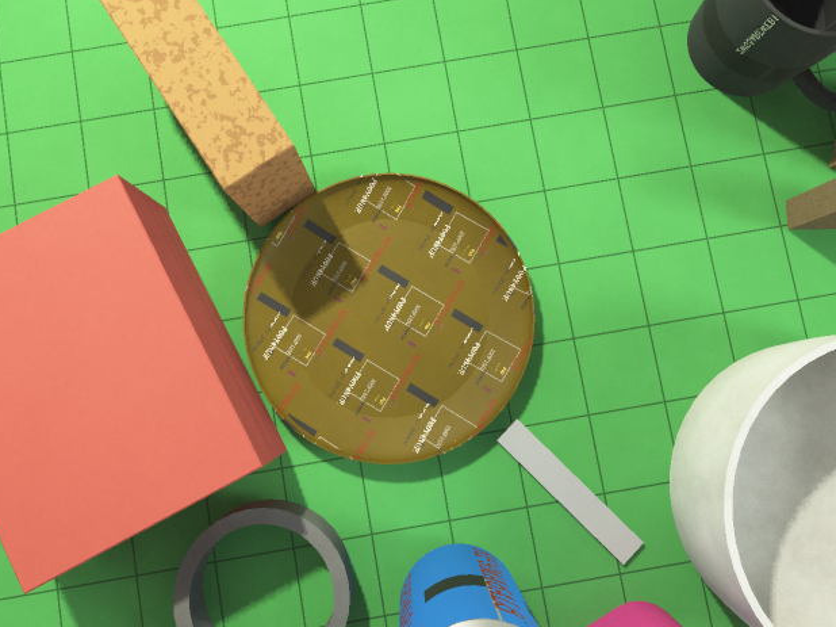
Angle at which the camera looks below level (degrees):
85
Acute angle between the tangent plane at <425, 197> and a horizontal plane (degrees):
24
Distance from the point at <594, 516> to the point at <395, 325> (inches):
6.1
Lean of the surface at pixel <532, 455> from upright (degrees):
90
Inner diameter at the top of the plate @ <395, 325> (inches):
6.4
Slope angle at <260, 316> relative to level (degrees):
25
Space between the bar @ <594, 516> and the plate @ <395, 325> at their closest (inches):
0.6
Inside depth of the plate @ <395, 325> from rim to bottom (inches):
0.5
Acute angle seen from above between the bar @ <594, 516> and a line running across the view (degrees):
44
